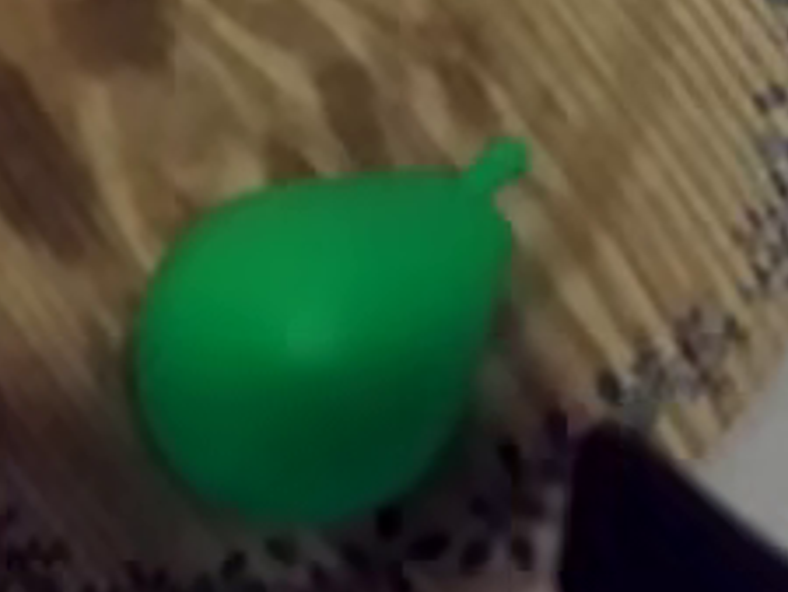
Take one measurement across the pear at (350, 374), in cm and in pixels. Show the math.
Actual span ≈ 6.9 cm
Edges: (310, 181), (378, 507)
Span in pixels = √((378 − 310)² + (507 − 181)²) = 333 px
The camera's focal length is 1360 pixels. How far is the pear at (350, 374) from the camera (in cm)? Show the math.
Distance from the camera = focal length × actual span ÷ span in pixels = 1360 × 6.9 ÷ 333 = 28.2 cm
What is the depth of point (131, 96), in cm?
31.7
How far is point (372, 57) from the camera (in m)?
0.31
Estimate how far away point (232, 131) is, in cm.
31.3
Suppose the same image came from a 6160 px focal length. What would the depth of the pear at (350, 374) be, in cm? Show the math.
Distance from the camera = focal length × actual span ÷ span in pixels = 6160 × 6.9 ÷ 333 = 127.6 cm
